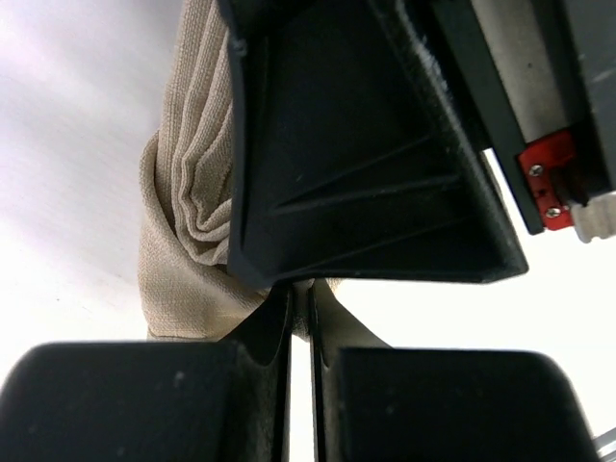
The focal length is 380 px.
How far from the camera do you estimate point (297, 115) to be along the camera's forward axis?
0.069m

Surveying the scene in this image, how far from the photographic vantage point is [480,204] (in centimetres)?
6.4

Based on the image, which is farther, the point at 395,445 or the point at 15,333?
the point at 15,333

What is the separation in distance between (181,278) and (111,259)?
0.040 meters

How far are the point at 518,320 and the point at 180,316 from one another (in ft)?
0.501

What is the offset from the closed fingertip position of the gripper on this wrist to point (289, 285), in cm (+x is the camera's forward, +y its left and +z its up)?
(-2.5, 0.3, 0.1)

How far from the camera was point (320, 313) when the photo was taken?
10.0cm

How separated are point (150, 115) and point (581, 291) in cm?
19.5

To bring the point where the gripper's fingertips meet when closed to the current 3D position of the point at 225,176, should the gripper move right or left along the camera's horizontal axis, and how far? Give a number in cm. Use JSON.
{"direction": "left", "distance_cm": 2.5}

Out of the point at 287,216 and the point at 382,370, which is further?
the point at 287,216

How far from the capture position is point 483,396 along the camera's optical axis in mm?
31

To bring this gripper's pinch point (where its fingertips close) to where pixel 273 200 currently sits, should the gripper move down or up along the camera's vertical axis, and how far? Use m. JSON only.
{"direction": "up", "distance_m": 0.026}

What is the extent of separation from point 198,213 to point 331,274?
2.29 inches

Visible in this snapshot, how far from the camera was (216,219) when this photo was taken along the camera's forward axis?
128mm

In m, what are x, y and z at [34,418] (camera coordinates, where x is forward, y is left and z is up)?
(0.030, 0.022, -0.015)

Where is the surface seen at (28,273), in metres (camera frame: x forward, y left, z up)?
(0.158, 0.119, -0.017)

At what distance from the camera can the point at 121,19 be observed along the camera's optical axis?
0.114m

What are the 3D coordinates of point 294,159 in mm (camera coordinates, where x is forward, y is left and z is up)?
(78, 3, 15)

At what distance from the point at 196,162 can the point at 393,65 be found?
0.270 feet

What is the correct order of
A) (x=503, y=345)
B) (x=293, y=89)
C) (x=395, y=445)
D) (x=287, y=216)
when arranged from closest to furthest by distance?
1. (x=395, y=445)
2. (x=293, y=89)
3. (x=287, y=216)
4. (x=503, y=345)

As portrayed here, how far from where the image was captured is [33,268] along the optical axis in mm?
157

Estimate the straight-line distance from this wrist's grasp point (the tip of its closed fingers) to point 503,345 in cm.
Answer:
11.3

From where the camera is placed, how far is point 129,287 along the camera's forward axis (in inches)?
6.42

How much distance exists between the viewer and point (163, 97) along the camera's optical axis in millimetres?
123

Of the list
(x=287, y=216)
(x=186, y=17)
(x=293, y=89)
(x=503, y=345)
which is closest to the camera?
(x=293, y=89)

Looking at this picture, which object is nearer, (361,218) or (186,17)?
(361,218)
